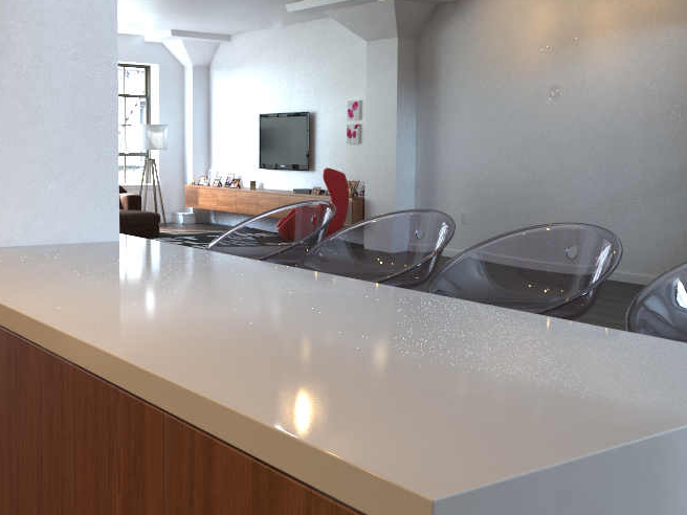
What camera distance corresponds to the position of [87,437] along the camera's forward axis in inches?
66.9

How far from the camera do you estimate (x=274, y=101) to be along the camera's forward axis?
1355 centimetres

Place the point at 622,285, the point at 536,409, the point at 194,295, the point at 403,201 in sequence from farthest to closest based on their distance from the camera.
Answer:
the point at 403,201, the point at 622,285, the point at 194,295, the point at 536,409

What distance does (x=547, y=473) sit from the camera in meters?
1.03

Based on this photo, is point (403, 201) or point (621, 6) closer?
point (621, 6)

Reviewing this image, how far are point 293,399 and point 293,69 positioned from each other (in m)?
12.2

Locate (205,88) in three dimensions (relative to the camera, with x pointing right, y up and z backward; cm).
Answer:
(-224, 276, -1510)

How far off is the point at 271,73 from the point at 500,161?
15.8ft

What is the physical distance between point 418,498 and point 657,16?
8.20 meters

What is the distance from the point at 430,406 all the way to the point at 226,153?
45.2 feet

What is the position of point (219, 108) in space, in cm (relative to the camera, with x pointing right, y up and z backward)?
(-199, 240, -1490)

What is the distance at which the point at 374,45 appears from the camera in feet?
36.5

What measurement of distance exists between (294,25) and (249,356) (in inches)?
471

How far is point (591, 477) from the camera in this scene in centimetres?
108

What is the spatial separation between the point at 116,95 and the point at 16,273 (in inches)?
42.3

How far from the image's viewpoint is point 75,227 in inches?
134

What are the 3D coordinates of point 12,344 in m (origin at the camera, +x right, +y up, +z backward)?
(-0.72, -0.19, -2.04)

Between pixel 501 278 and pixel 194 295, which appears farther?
pixel 501 278

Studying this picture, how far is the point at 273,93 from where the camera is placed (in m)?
13.6

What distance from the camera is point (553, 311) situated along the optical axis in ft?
7.20

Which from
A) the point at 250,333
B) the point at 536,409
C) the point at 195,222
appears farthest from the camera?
the point at 195,222

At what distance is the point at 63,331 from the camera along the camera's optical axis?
69.9 inches
